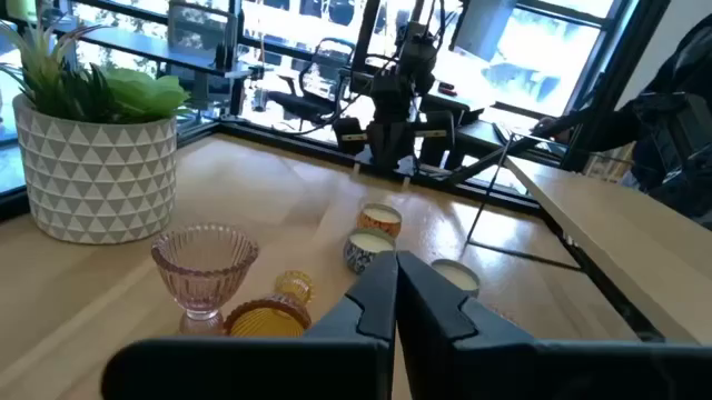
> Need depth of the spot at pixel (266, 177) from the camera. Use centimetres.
Approximately 61.3 centimeters.
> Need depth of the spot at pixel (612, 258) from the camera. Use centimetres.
Approximately 25.6 centimeters.
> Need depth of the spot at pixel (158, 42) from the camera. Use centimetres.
Approximately 231.2 centimeters.
